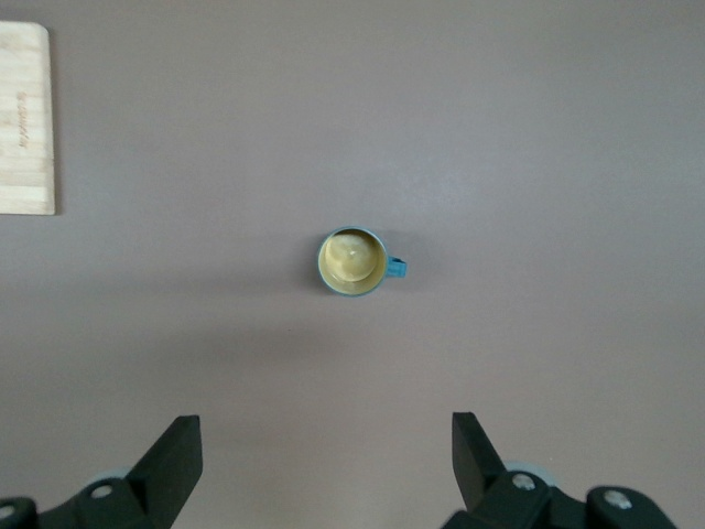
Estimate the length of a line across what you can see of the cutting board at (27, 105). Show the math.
Actual size: about 23.7 cm
Edges: (27, 23), (27, 213)
Size in pixels = 213 - 23 = 190 px
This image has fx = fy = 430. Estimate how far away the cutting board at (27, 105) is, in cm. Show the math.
Depth = focal length * actual size / size in pixels = 430 * 23.7 / 190 = 53.6 cm
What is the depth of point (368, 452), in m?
0.615
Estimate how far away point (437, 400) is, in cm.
60.9
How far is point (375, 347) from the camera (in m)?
0.599
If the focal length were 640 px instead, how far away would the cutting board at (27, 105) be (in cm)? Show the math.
Depth = focal length * actual size / size in pixels = 640 * 23.7 / 190 = 79.8 cm
